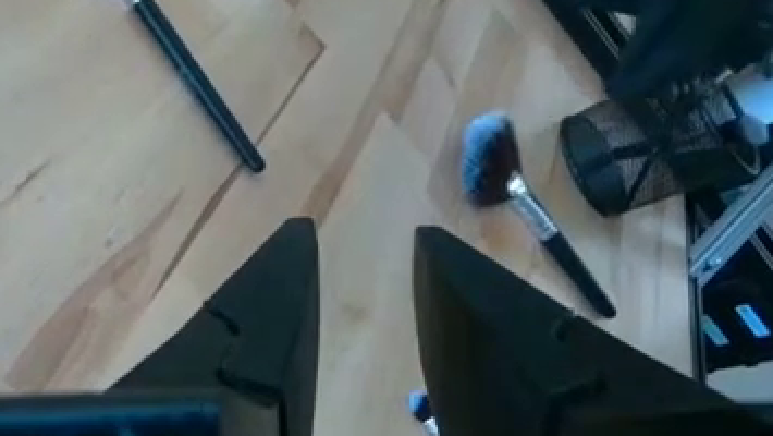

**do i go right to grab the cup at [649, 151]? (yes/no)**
Yes

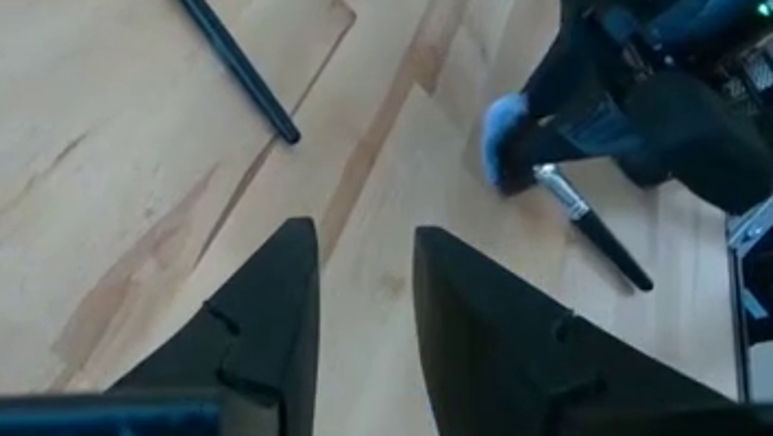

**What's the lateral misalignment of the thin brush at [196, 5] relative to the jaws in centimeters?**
Left: 5.6 centimetres

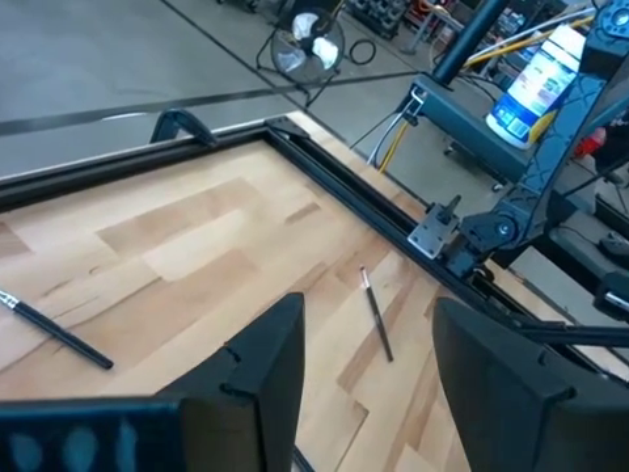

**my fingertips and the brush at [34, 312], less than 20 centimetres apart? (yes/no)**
No

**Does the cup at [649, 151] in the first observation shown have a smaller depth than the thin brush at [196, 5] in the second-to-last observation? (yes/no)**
No

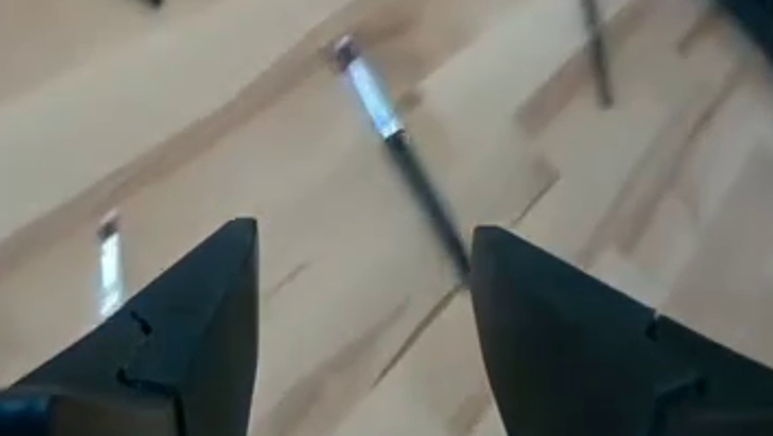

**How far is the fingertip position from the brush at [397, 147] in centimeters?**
About 23.6 centimetres

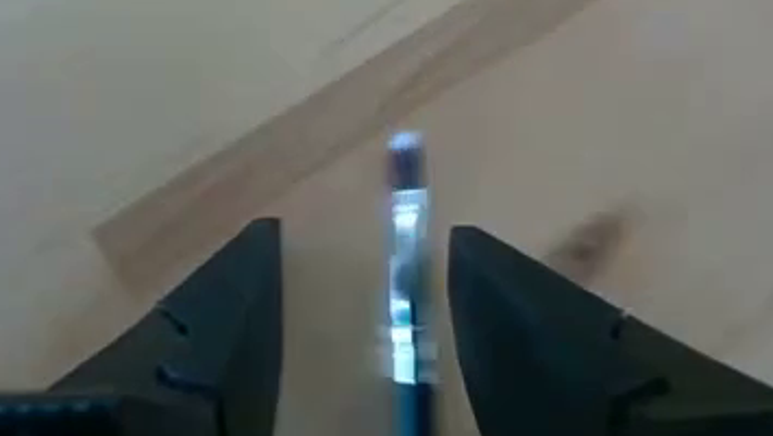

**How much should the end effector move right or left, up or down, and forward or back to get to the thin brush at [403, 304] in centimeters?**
Right: 0.5 centimetres, down: 1.0 centimetres, forward: 0.1 centimetres

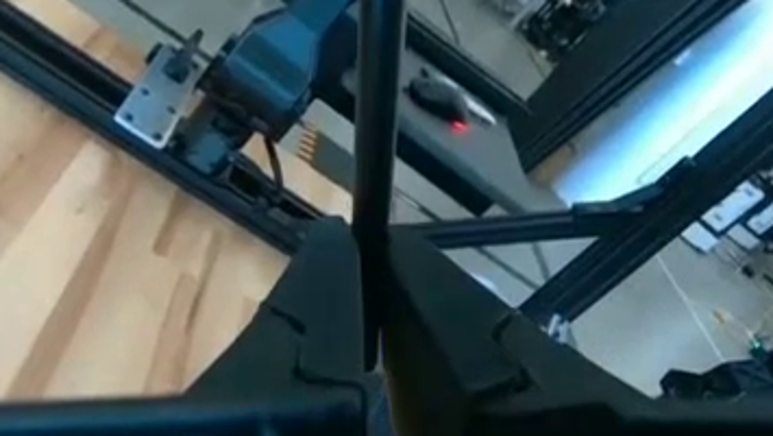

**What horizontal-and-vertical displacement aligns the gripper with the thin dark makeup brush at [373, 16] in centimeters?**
Left: 0.2 centimetres, up: 3.9 centimetres

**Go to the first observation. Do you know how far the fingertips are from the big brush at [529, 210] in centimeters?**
About 33.6 centimetres

